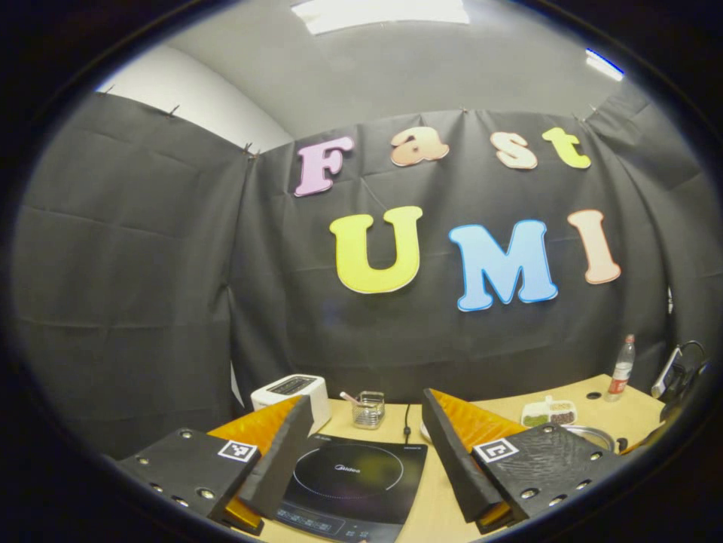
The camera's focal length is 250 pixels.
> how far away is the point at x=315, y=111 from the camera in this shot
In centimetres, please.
About 204.7 cm from the camera.
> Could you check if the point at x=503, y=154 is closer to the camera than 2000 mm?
yes
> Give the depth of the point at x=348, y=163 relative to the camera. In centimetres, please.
It's about 101.6 cm away.
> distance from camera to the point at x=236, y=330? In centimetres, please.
It's roughly 94.5 cm from the lens.
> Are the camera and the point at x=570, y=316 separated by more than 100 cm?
no
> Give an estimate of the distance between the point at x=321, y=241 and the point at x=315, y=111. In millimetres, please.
It's about 2167 mm.
